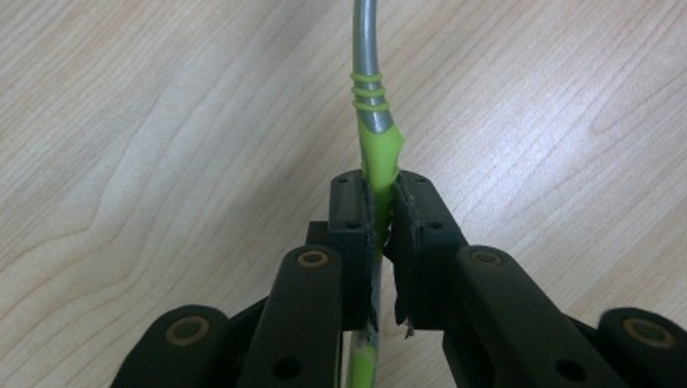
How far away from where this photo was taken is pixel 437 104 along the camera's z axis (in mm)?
143

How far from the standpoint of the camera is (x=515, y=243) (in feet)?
0.481

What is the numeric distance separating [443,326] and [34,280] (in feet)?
0.526

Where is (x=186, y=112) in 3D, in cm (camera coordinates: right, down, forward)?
(-6.2, -3.2, 14.1)

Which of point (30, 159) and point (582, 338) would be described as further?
point (30, 159)

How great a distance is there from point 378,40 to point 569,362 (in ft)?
0.408

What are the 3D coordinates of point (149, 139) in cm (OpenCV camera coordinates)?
(-7.6, -2.1, 14.2)

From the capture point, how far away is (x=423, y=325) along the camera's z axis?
8.3 centimetres

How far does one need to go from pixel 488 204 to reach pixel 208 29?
0.131m

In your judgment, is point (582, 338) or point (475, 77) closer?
point (582, 338)

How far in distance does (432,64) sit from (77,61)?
139mm

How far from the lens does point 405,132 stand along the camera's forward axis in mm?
143

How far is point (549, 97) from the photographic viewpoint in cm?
14.3

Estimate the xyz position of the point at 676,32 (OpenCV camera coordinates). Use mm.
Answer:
(132, -64, 142)

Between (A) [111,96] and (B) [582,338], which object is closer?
(B) [582,338]

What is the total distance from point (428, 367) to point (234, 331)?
11.2 cm

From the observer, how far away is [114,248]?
0.144 m

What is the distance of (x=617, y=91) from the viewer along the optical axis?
0.143 metres

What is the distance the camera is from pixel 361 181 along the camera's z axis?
102 mm

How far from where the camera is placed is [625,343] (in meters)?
0.055

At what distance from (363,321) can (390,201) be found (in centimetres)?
3.4
